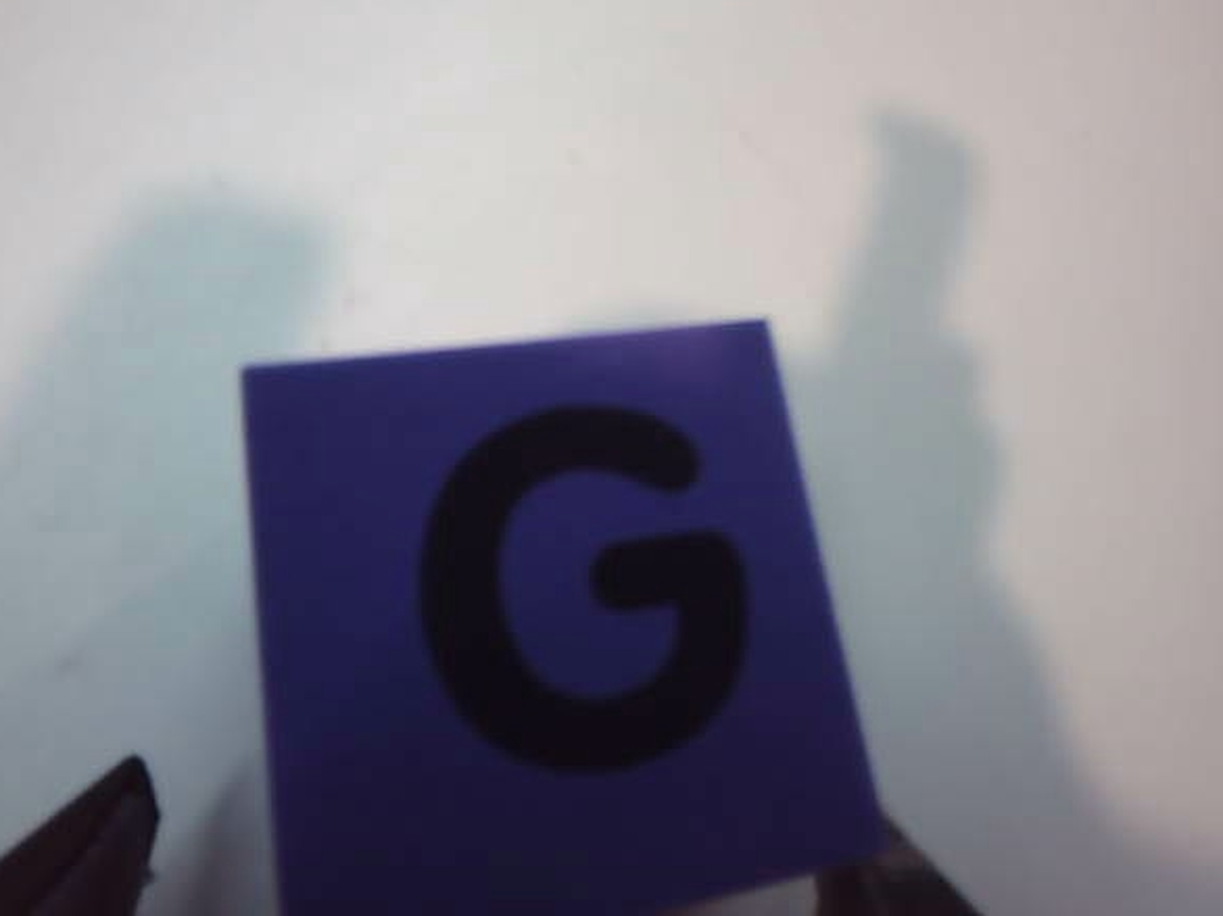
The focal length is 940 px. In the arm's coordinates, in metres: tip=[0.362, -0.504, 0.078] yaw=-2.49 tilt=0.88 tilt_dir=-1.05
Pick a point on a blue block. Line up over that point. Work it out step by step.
Blue block: at (558, 675)
Where the gripper would land: (480, 797)
Gap right in the image ≈ 0.004 m
Gap up in the image ≈ 0.011 m
Image right, in the arm's axes = (cos(yaw), sin(yaw)) = (cos(-2.49), sin(-2.49)) = (-0.795, -0.606)
Image up, in the arm's axes = (-sin(yaw), cos(yaw)) = (0.606, -0.795)
Move = gap right × image right + gap up × image up = 0.004 × (-0.795, -0.606) + 0.011 × (0.606, -0.795) = (0.003, -0.011) m
New position = tip + move = (0.362, -0.504) + (0.003, -0.011) = (0.365, -0.515) m
Length of the move = √(0.003² + (-0.011)²) = 0.011 m
Lined up already (within 0.02 m)? 0.011 < 0.02, so yes
